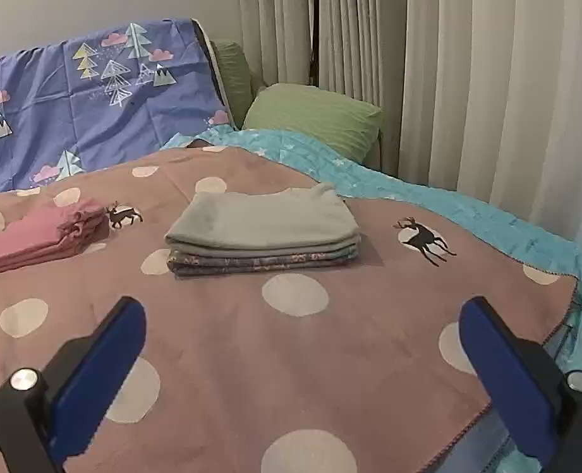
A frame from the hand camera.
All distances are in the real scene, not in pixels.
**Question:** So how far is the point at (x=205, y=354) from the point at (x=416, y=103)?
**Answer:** 0.924 m.

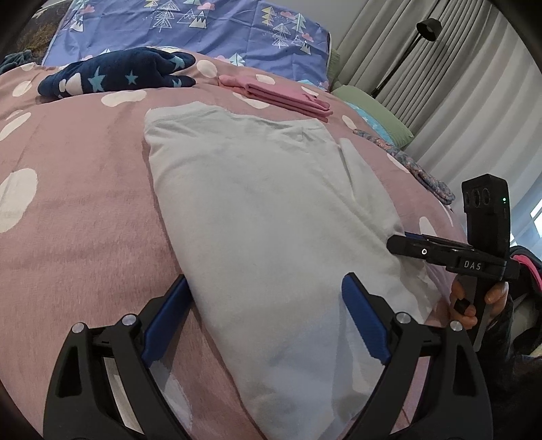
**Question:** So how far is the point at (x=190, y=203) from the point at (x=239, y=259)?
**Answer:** 0.042 m.

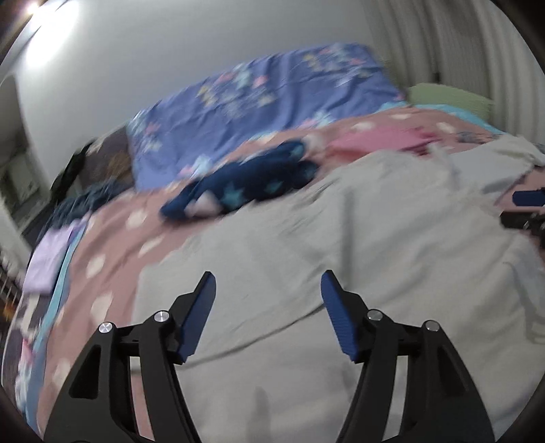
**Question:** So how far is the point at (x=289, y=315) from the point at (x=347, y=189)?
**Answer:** 0.205 m.

